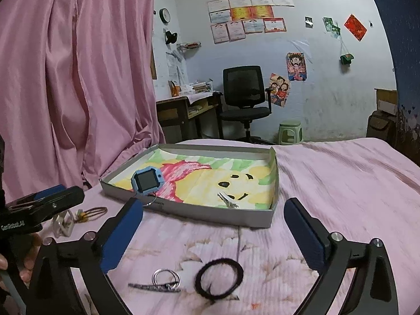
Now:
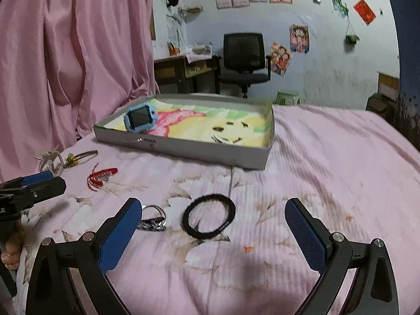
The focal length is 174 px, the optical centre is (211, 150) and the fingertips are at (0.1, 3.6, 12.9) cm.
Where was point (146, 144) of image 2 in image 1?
[155, 206]
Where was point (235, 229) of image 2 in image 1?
[244, 289]
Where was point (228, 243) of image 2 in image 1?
[238, 301]
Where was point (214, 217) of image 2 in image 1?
[224, 280]
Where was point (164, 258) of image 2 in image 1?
out of view
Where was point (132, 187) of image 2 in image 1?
[145, 252]
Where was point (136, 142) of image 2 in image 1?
[145, 205]
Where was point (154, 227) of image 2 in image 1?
[169, 289]
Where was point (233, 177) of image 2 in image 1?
[240, 239]
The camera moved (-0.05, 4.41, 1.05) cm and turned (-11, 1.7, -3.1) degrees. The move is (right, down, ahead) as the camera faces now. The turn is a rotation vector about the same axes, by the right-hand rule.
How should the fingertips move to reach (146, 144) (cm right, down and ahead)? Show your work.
In image 1: (155, 206)
Lens distortion: too large to triangulate
Estimated depth ≈ 26.6 cm
Right of the camera ≈ -10.5 cm
Down from the camera ≈ -0.8 cm
From the fingertips = (right, down, depth) - fingertips = (-10.5, -0.8, 26.6) - (0.1, 3.6, 12.9) = (-10.6, -4.4, 13.7) cm
Between the fingers? no
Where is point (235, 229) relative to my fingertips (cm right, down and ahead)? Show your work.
In image 1: (244, 289)
Lens distortion: too large to triangulate
Estimated depth ≈ 15.0 cm
Right of the camera ≈ 2.3 cm
Down from the camera ≈ 7.5 cm
From the fingertips = (right, down, depth) - fingertips = (2.3, 7.5, 15.0) - (0.1, 3.6, 12.9) = (2.2, 3.9, 2.1) cm
Between the fingers? no
